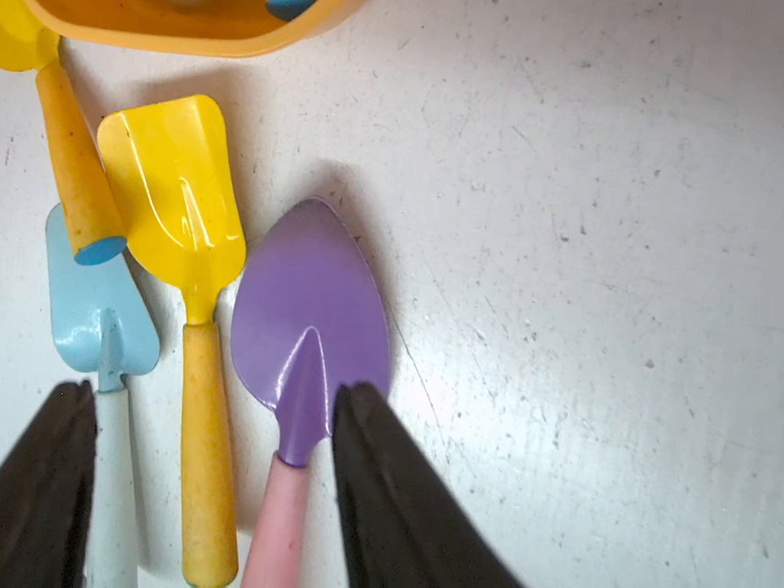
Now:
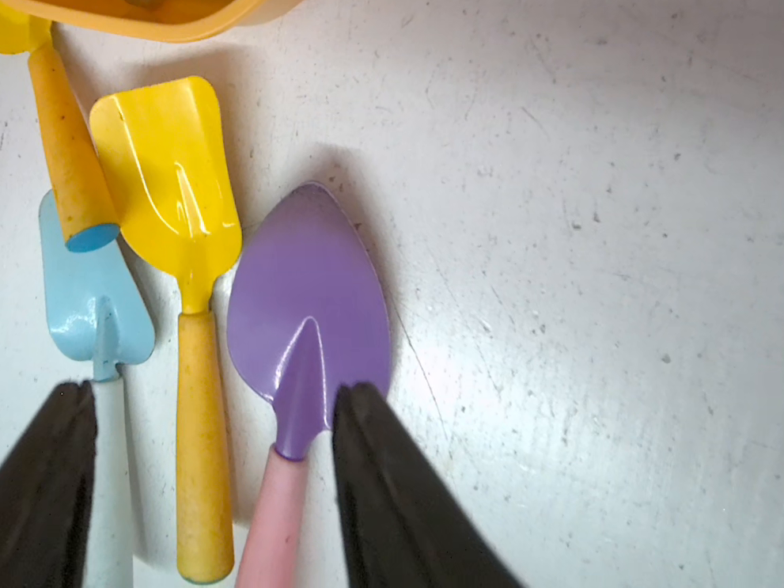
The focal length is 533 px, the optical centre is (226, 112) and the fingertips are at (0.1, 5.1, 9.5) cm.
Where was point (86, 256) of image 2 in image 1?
[94, 269]
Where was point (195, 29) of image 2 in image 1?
[233, 51]
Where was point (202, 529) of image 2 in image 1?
[207, 536]
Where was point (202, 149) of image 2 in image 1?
[207, 165]
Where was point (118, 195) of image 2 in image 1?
[124, 209]
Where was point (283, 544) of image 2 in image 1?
[286, 549]
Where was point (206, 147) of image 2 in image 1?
[210, 163]
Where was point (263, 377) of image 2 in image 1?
[265, 386]
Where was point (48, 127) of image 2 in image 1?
[56, 142]
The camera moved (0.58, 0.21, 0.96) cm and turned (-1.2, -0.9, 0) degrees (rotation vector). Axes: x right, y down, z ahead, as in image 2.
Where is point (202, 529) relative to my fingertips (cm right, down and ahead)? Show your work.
In image 1: (207, 536)
Lens distortion: small
Without the rotation = (207, 536) rotated by (1.2, 0.9, 0) degrees = (216, 518)
Parallax in x = 216 − 202 = 14 px
Pixels from centre = 216 − 226 = -10 px
Depth = (focal length × move right − pixels from centre × move ahead) ÷ parallax = (533 × 0.58 − (-10) × 0.96) ÷ 14 = (309.14 − (-9.6)) ÷ 14 = 318.74 ÷ 14 = 22.8 cm
Right of the camera ≈ -1.0 cm
Down from the camera ≈ 16.7 cm
Offset = (right, down, depth) − fingertips = (-1.0, 16.7, 22.8) − (0.1, 5.1, 9.5) = (-1.1, 11.6, 13.3) cm
Between the fingers? no
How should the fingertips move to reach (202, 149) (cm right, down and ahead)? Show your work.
In image 1: (207, 165)
Lens distortion: small, but non-square pixels can throw off triangulation
Depth by eye ≈ 24.1 cm
Right of the camera = (x − centre x) × depth ÷ focal length = (202 − 226) × 24.1 ÷ 533 = -1.1 cm
Down from the camera = (y − centre y) × depth ÷ focal length = (149 − 112) × 24.1 ÷ 533 = 1.7 cm
Offset = (right, down, depth) − fingertips = (-1.1, 1.7, 24.1) − (0.1, 5.1, 9.5) = (-1.2, -3.4, 14.6) cm
Between the fingers? no
